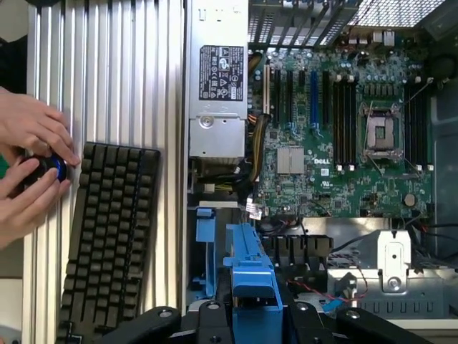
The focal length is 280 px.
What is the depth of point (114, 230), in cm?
45.0
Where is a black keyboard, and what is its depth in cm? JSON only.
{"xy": [111, 237], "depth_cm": 45.1}
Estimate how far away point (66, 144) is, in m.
0.470
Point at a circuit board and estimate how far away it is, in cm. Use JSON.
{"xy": [343, 129], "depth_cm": 47.4}
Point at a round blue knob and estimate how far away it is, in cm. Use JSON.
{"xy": [61, 166], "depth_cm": 46.1}
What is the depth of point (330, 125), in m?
0.476
